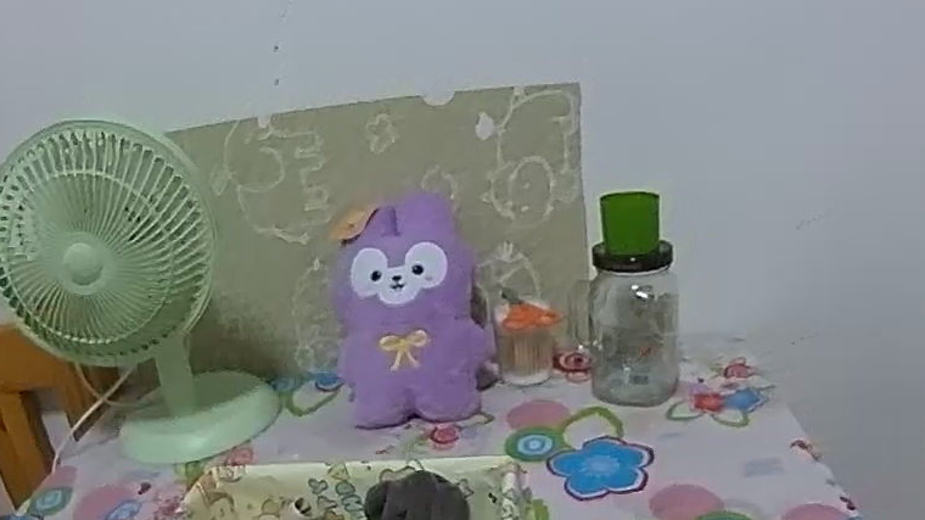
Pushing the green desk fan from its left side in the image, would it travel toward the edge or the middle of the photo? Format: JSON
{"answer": "the middle"}
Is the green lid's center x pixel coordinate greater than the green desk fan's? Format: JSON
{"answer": "yes"}
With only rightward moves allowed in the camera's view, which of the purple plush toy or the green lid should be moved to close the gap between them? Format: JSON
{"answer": "the purple plush toy"}
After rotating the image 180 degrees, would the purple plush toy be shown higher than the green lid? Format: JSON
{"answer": "yes"}
